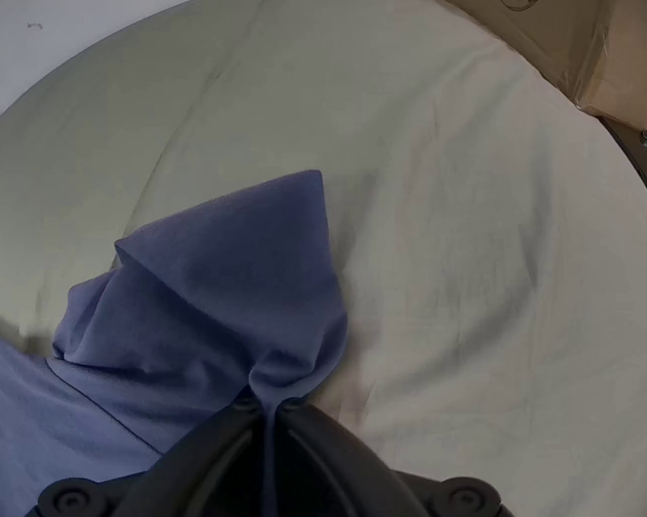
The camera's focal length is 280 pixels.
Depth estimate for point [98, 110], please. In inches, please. It's 8.2in away.
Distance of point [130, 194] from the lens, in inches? It's 5.8in away.
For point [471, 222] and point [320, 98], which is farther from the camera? Point [320, 98], it's more distant.
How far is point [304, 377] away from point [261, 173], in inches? 4.2in
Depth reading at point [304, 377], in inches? Its depth is about 4.2in.
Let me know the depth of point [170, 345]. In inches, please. 4.4in, roughly.
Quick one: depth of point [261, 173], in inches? 5.8in.
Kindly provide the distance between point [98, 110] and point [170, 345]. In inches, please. roughly 11.0in
